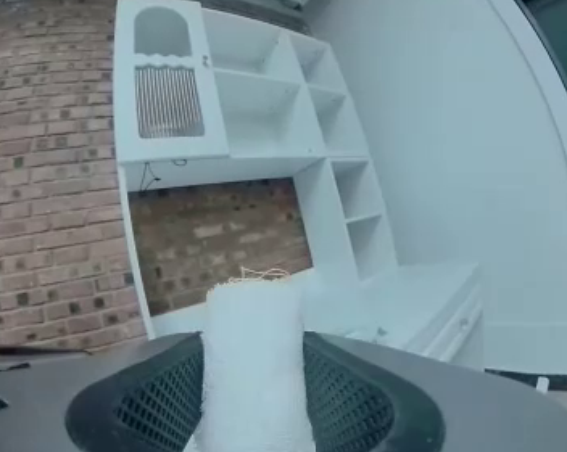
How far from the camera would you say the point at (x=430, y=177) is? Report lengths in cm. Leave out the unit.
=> 104.9
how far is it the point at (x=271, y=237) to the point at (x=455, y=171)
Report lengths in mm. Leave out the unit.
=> 874
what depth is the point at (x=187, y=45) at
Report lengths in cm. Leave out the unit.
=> 62.0
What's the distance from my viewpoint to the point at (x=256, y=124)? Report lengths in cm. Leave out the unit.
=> 100.2
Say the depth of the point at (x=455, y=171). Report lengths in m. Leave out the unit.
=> 0.961
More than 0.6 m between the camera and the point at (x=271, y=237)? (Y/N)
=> Y
